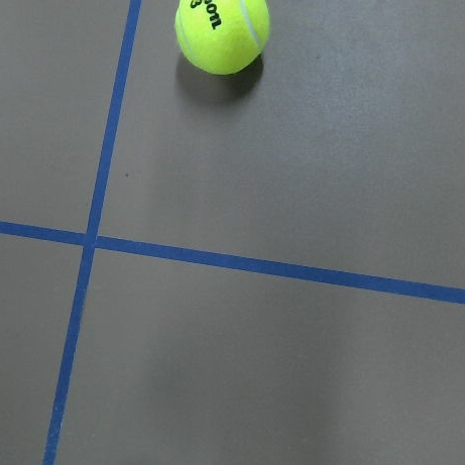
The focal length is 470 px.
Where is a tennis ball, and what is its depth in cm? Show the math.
Location: (222, 34)
Edges: (177, 37), (267, 37)
Apparent size = 267 - 177 = 90 px
Actual size ≈ 6.5 cm
Depth = focal length · actual size / apparent size = 470 · 6.5 / 90 = 33.9 cm
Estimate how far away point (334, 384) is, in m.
0.331
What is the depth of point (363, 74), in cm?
35.2
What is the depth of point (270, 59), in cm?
36.7
